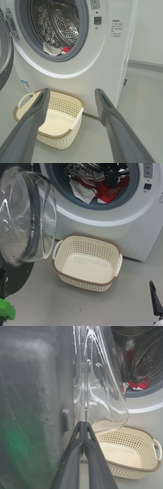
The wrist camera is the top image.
the spot at pixel (37,21) depth	0.46 metres.
Euclidean the spot at pixel (141,76)–the spot at pixel (84,84)	0.53 metres.
est. distance the spot at pixel (83,95) to the spot at pixel (24,5)	0.40 metres.
farthest of the spot at pixel (93,37) and the spot at pixel (84,84)	The spot at pixel (84,84).
